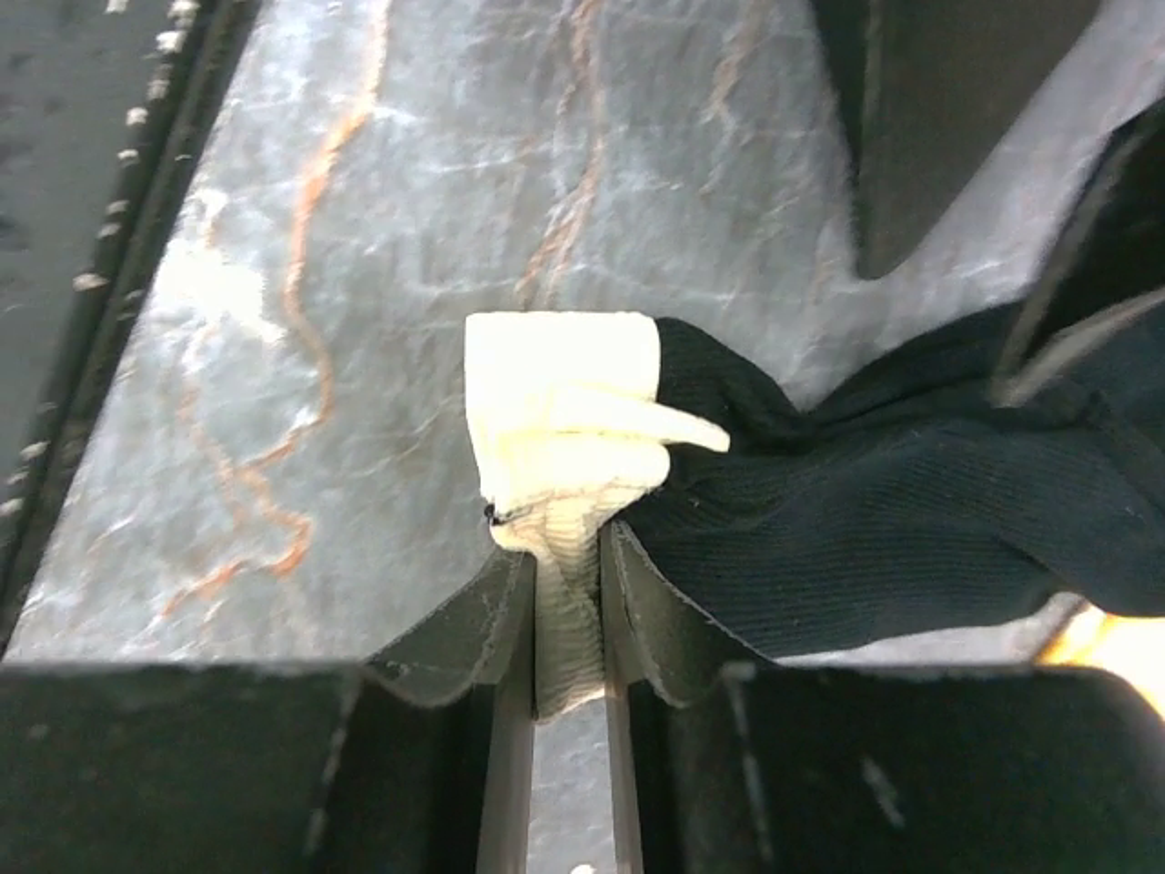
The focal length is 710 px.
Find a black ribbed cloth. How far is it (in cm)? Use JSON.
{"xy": [903, 508], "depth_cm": 15.9}
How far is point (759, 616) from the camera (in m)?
0.157
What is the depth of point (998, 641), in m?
0.212
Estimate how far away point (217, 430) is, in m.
0.131
